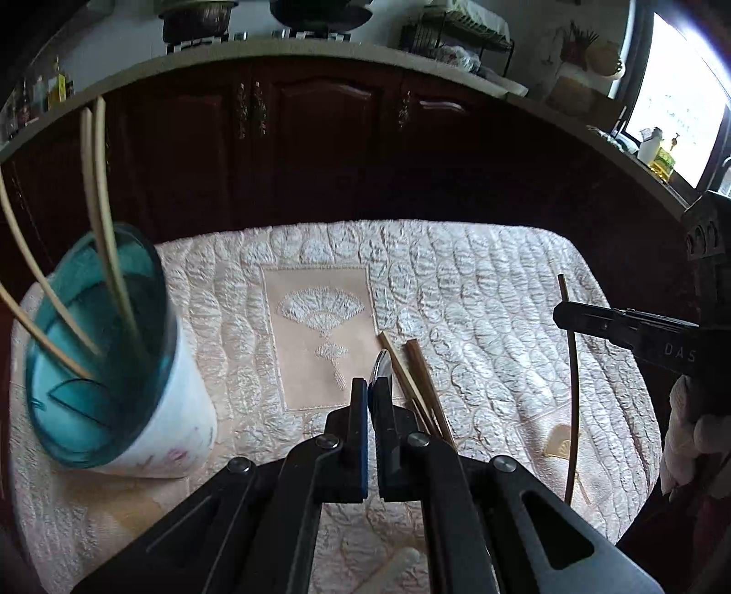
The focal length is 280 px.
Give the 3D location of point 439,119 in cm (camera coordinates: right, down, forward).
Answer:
(23.0, -60.4, 69.5)

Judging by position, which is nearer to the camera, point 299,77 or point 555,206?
point 299,77

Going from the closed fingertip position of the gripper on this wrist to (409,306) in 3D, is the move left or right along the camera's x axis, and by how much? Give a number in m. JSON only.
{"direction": "right", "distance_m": 0.045}

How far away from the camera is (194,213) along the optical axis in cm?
67.6

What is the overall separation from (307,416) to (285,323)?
0.086m

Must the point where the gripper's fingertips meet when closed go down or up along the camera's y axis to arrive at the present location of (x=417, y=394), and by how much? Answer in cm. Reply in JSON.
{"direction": "down", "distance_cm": 3.4}

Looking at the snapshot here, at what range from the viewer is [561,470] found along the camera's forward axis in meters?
0.191

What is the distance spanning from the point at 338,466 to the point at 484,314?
10.58 inches

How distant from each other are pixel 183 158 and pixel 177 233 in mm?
249

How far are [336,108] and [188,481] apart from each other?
804 mm

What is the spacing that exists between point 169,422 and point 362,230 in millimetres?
241

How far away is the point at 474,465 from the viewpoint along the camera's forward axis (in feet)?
0.231

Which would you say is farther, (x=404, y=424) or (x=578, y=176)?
(x=578, y=176)

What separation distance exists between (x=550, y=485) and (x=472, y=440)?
0.100 meters

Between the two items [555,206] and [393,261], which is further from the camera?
[555,206]

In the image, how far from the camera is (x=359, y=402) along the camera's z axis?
4.15 inches

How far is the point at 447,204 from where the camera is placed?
3.207 ft

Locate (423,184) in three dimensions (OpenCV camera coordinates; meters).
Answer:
(0.203, -0.446, 0.883)

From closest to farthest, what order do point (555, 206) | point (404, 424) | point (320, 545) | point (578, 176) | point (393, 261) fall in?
point (404, 424) < point (320, 545) < point (393, 261) < point (578, 176) < point (555, 206)

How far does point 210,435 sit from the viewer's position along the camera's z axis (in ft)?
0.537

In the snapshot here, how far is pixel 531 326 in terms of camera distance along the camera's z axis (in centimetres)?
30.5

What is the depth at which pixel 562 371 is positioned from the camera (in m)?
0.269

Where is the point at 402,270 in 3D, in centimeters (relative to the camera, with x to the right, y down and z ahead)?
(3.8, -4.4, 28.0)

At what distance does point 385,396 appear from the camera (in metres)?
0.111

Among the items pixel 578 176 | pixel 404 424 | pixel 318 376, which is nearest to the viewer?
pixel 404 424

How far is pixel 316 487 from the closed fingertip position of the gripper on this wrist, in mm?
69

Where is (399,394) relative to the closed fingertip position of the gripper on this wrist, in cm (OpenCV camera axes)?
(3.0, 3.4, 9.9)
